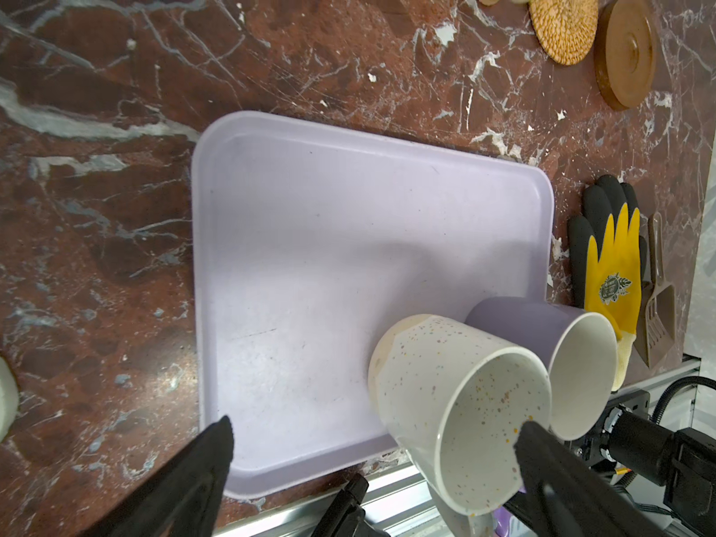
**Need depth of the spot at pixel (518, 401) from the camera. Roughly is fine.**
about 20 cm

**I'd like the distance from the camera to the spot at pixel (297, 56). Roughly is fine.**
about 19 cm

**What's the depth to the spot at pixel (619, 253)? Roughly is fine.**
about 33 cm

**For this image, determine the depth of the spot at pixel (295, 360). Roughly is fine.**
about 21 cm

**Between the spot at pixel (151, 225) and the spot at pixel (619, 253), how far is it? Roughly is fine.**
about 44 cm

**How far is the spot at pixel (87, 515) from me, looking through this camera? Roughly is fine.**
about 17 cm

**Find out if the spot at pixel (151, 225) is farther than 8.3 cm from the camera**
yes

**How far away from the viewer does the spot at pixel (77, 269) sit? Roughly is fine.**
about 16 cm

